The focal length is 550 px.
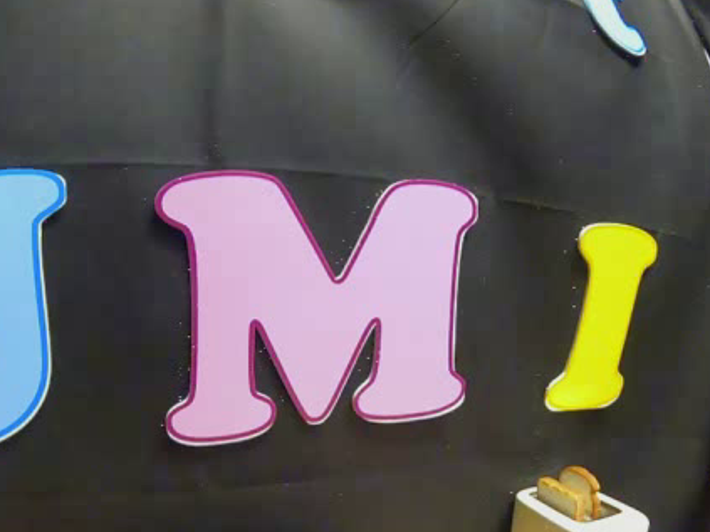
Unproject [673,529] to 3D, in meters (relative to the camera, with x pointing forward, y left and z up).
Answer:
(0.805, -0.662, -0.505)

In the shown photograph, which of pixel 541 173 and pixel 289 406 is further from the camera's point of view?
pixel 541 173

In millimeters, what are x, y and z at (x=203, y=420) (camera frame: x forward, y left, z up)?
(524, 155, -179)

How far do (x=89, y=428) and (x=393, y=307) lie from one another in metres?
0.36

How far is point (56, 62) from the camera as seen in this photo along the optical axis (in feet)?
1.56

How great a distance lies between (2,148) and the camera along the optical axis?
17.72 inches

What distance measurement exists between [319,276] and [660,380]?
1.984 feet

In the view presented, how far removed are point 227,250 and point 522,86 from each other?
0.47 m

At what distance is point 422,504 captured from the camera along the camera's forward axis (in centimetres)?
65.3

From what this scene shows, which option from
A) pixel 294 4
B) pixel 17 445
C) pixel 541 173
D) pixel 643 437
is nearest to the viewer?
pixel 17 445

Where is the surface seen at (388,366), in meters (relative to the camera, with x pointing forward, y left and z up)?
(0.598, -0.039, -0.125)

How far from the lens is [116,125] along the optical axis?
1.636 ft

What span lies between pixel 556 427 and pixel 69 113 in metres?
0.75

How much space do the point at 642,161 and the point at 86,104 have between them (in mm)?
745

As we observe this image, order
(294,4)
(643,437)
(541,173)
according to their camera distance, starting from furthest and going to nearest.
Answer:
(643,437), (541,173), (294,4)

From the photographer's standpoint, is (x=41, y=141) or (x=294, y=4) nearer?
(x=41, y=141)

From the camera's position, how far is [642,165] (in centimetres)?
73.7

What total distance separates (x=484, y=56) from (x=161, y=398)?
62.3 cm

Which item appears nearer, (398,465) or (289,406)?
(289,406)

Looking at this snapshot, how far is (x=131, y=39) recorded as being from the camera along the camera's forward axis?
1.670 ft

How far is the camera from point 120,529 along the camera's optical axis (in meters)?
0.50

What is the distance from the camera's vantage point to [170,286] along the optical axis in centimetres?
51.5

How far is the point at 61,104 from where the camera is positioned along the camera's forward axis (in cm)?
47.7
